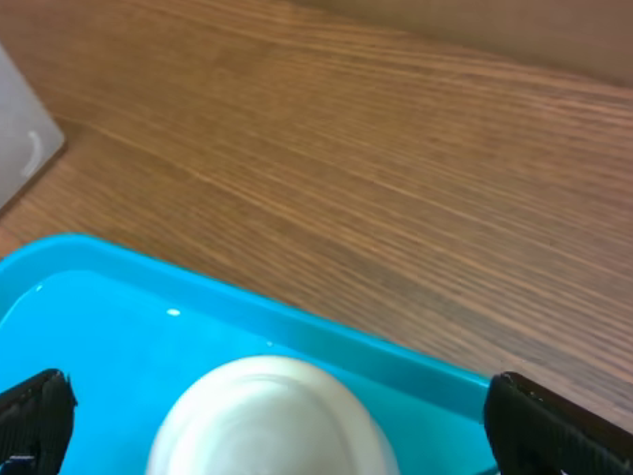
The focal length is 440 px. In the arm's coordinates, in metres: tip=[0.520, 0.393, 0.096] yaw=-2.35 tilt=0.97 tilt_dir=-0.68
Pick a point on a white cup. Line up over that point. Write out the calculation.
White cup: at (261, 415)
Going straight down, the gripper lands at: (284, 403)
Offset right in the picture: about -0.006 m
Offset up in the picture: about -0.003 m
Picture right, in the arm's axes = (cos(yaw), sin(yaw)) = (cos(-2.35), sin(-2.35)) = (-0.703, -0.711)
Picture up, in the arm's axes = (-sin(yaw), cos(yaw)) = (0.711, -0.703)
Move = offset right * picture right + offset up * picture up = -0.006 * (-0.703, -0.711) + (-0.003) * (0.711, -0.703) = (0.002, 0.006) m
Goal = tip + move = (0.520, 0.393) + (0.002, 0.006) = (0.522, 0.399) m
Length of the move = sqrt(0.002^2 + 0.006^2) = 0.006 m
Lined up before moving (within 0.02 m)? 0.006 < 0.02, so yes
